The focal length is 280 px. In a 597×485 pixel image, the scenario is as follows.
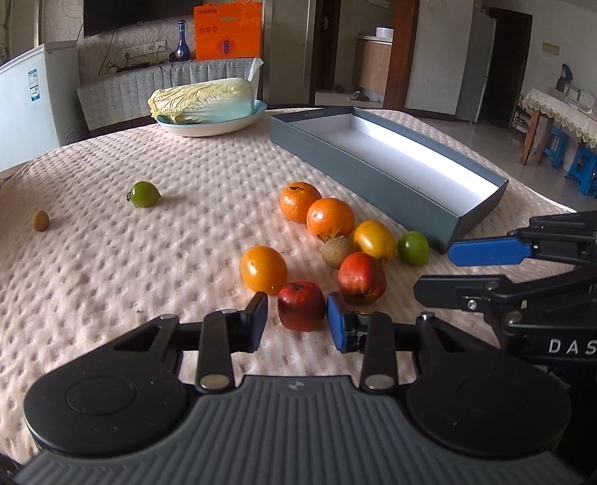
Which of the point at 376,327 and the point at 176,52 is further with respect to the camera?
the point at 176,52

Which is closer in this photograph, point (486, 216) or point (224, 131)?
point (486, 216)

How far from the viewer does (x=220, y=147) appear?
0.389 metres

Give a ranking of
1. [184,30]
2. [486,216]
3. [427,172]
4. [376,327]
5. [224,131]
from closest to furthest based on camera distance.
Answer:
[376,327] < [486,216] < [427,172] < [224,131] < [184,30]

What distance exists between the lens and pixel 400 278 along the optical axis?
205mm

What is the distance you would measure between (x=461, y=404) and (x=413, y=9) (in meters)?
2.885

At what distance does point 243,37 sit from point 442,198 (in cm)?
162.1

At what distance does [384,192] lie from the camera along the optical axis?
265 mm

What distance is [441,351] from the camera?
0.069 m

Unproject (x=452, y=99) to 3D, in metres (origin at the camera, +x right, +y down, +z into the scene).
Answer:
(1.741, -1.514, 2.532)

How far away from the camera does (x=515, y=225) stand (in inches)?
10.77

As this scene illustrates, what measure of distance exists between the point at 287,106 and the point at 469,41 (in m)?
2.265

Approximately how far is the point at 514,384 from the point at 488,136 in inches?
136.56

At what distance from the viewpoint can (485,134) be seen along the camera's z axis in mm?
2574

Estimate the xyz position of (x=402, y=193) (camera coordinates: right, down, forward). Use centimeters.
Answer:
(9.7, -3.8, 24.5)

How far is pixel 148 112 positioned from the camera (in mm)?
1457

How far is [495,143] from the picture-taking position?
92.94 inches

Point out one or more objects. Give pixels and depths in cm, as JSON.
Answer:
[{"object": "stiff grey box", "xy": [429, 209], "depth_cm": 22.1}, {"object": "small red apple", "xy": [300, 307], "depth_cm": 15.4}, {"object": "nubbly pink tablecloth", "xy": [112, 269], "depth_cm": 19.3}]
